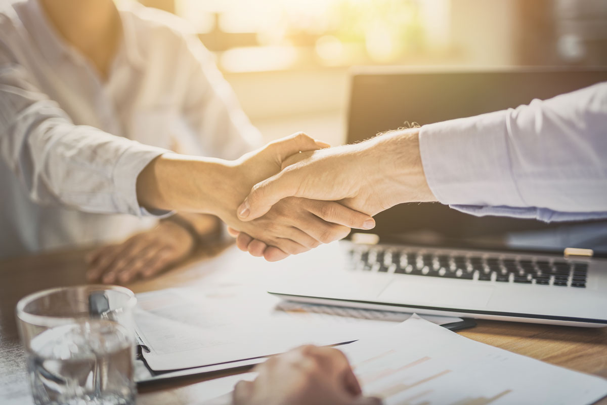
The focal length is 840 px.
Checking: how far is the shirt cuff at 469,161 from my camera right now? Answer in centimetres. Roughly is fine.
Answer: 74 centimetres
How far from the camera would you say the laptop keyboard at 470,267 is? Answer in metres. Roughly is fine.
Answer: 0.82 metres
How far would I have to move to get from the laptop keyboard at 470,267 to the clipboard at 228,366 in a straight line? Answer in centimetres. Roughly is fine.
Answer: 28 centimetres
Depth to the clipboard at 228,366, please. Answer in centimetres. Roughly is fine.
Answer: 67 centimetres
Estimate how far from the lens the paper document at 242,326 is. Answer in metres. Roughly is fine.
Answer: 0.74 metres
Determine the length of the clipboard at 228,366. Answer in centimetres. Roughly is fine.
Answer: 27 centimetres
